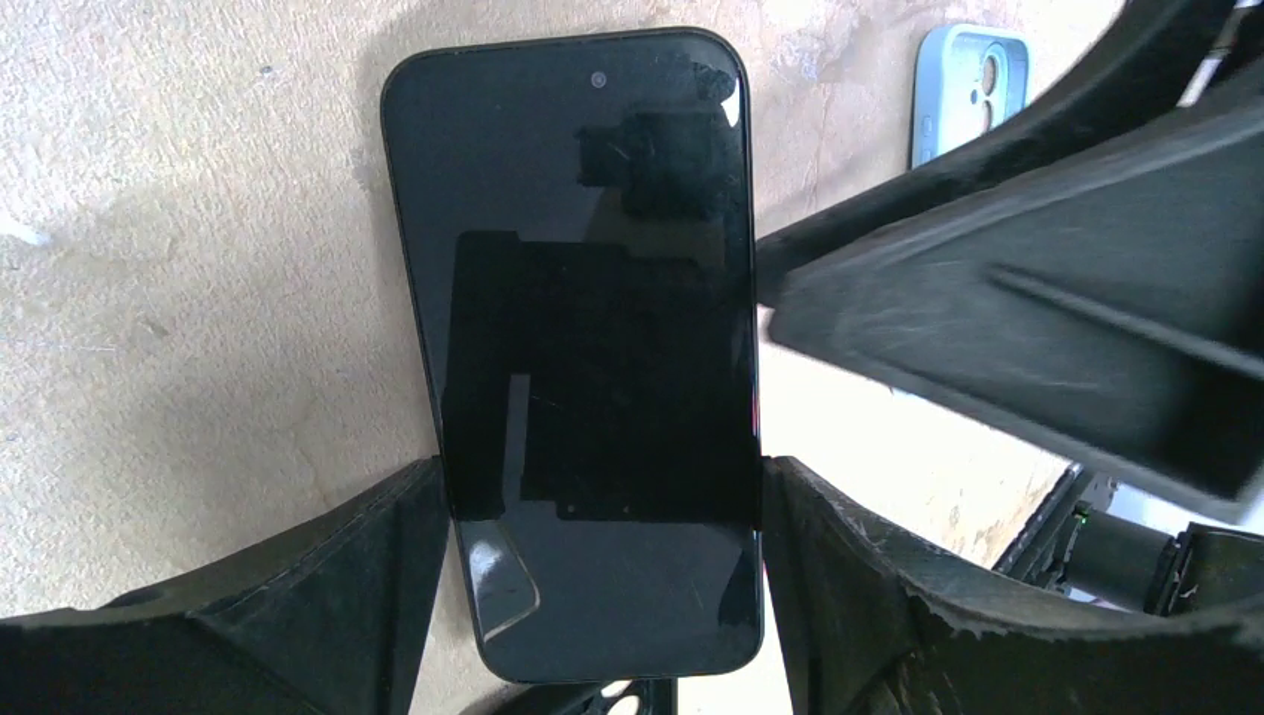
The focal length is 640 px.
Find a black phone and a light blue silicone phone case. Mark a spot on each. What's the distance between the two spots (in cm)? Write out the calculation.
Black phone: at (568, 142), depth: about 12.5 cm
Light blue silicone phone case: at (972, 58), depth: about 25.9 cm
Gap in the image plane: about 17.0 cm
Depth gap = 25.9 - 12.5 = 13.4 cm
Distance = sqrt(gap in the image plane^2 + depth gap^2) = sqrt(17.0^2 + 13.4^2) = 21.6 cm
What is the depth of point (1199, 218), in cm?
10.0
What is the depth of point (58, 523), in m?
0.11
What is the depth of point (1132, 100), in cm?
13.4
